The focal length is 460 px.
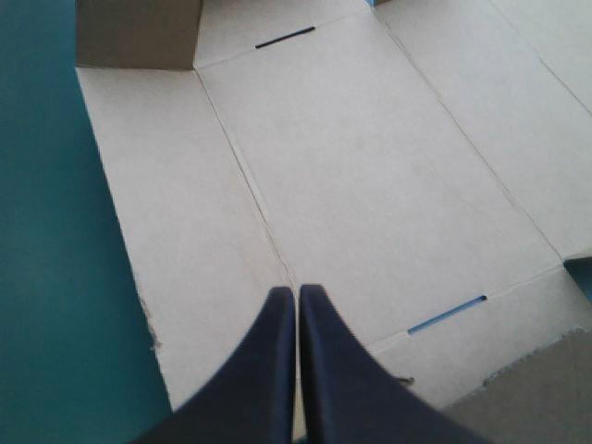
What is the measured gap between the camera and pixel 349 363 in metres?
0.079

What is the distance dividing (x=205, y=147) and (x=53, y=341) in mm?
178

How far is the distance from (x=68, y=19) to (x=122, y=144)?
16.2cm

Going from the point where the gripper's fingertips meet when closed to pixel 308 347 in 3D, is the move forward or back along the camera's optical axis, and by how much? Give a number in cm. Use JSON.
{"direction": "back", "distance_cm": 3.2}

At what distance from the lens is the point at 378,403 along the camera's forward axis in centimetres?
6.7

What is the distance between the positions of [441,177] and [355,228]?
0.263ft

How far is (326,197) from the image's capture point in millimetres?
353

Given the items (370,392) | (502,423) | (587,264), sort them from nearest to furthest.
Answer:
(370,392) → (502,423) → (587,264)

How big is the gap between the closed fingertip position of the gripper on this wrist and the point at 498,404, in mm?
163

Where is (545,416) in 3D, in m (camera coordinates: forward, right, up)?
(0.227, 0.124, -0.107)

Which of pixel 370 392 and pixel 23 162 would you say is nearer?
pixel 370 392

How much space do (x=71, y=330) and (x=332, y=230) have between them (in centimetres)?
19.5

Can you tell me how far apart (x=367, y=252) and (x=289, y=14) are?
248 millimetres

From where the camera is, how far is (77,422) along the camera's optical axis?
292 mm

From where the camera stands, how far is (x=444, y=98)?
38.8cm

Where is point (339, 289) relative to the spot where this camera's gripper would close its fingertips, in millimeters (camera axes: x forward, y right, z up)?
(203, 31, -33)

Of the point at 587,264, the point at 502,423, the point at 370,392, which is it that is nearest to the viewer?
the point at 370,392

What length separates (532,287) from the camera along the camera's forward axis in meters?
0.317

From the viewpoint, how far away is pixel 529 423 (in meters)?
0.225

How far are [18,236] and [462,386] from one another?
331mm

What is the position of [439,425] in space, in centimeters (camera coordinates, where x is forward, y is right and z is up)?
(6.1, 1.9, -3.0)

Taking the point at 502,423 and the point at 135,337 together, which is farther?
the point at 135,337

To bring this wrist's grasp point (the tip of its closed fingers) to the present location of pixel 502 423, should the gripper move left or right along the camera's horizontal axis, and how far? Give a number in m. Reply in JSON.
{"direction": "right", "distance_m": 0.100}

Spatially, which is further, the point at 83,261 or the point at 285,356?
the point at 83,261

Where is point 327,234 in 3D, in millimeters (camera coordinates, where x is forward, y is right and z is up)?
(341, 27, -26)

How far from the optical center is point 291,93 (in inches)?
15.62

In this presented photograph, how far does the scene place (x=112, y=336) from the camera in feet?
1.034
